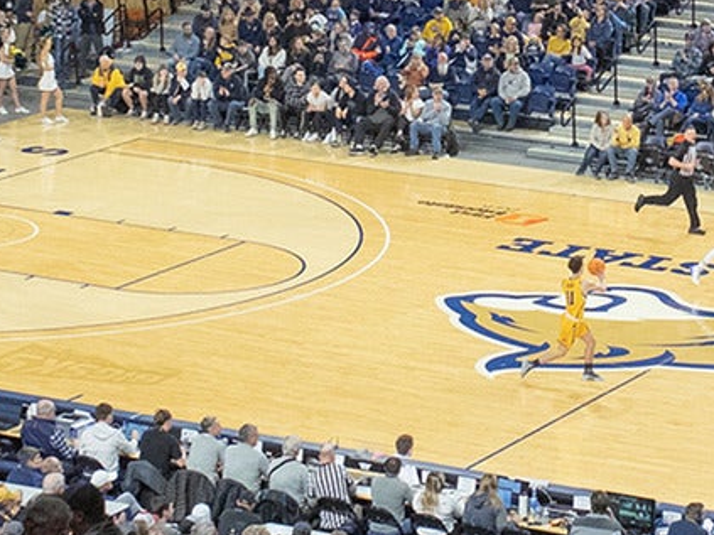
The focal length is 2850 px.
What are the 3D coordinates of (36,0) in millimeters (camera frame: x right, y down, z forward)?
(-5148, -4316, 47169)

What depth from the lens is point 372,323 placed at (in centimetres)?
3011

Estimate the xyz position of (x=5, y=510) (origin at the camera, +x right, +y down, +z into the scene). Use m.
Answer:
(-2.25, 1.57, 18.80)

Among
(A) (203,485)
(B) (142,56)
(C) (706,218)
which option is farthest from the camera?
(B) (142,56)

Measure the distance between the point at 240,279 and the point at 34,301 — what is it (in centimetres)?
243

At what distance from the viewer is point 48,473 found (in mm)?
20327

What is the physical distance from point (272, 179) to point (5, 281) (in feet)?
23.0

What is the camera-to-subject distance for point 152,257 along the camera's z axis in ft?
110

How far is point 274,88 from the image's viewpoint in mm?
41506

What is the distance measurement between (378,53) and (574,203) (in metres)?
6.27

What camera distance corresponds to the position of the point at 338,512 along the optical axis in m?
20.8

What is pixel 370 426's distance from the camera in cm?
2604

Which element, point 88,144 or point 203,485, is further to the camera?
point 88,144

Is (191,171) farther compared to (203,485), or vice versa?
(191,171)

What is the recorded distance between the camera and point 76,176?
126 ft

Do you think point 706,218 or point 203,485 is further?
point 706,218

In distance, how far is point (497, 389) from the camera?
2744cm

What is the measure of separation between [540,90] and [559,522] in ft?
66.9

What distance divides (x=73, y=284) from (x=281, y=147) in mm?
9294

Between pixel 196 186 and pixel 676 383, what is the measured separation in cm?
1170

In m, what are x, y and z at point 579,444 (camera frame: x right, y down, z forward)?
(1.99, 1.59, 25.44)

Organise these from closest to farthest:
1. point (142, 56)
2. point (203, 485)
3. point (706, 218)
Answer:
point (203, 485)
point (706, 218)
point (142, 56)

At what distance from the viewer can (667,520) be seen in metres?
22.1
